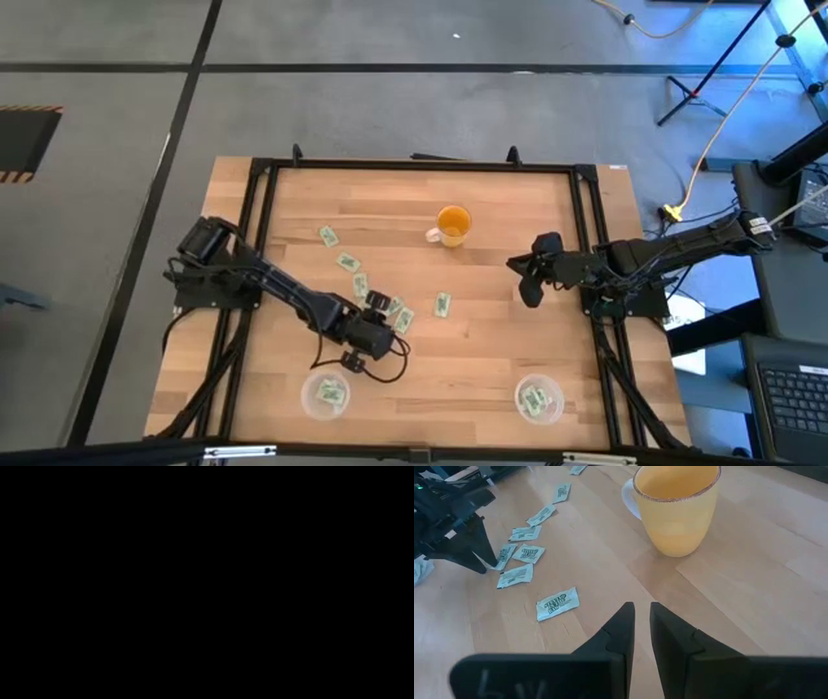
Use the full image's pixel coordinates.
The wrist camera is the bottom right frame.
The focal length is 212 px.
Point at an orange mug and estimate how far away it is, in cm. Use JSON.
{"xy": [676, 506], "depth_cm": 19.8}
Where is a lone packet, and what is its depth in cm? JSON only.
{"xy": [558, 603], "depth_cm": 28.8}
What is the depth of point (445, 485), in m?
0.53
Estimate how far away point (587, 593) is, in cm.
28.6
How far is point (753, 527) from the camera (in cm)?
28.0
